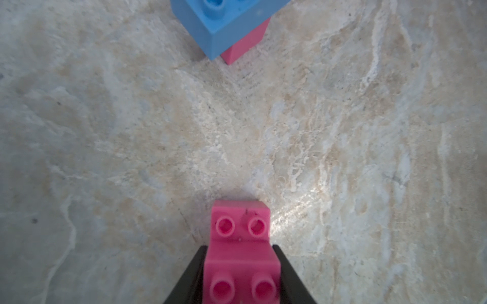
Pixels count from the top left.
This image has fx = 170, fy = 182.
> From the jaws, how far left or right is the pink brick seen at (246, 43)?
0.4 cm to the right
> distance left right from fingers to the blue lego brick seen at (223, 28)?
0.7 cm to the left
> What is the forward (approach-axis) distance from the jaw tips to the pink brick seen at (246, 43)?
6.4 cm
